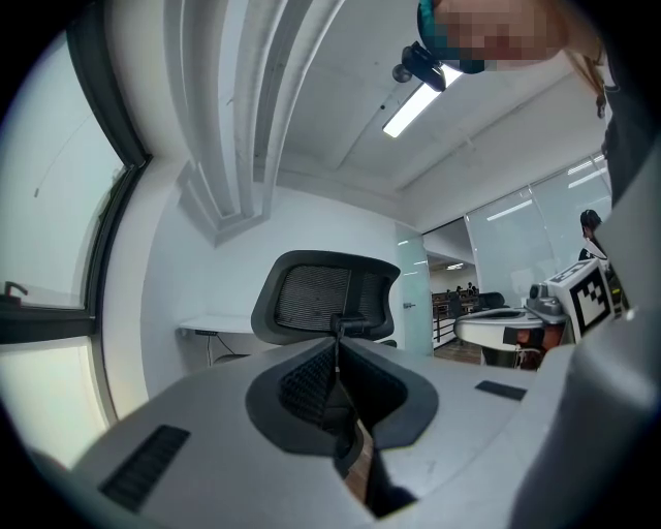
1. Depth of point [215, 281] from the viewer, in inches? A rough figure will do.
54 inches
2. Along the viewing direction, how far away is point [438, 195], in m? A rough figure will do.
2.46 metres
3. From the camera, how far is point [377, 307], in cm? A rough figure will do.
36 centimetres
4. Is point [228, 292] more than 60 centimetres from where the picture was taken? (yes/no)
Yes
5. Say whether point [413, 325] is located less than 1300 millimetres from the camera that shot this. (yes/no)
No
